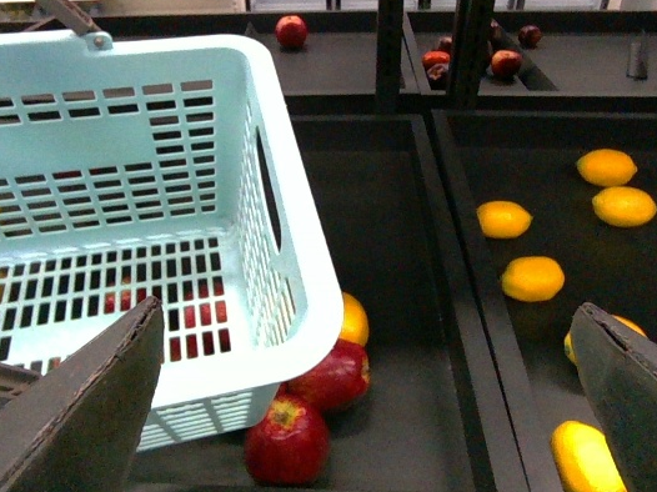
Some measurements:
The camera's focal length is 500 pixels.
the red apple near (285, 450) alignment move from the gripper's centerline - Left: 4 cm; down: 32 cm
forward end effector travel left to the basket near (105, 175) - 31 cm
lateral move to align with the basket near (105, 175) - Left: 20 cm
the red apple near (285, 450) z-depth - 42 cm
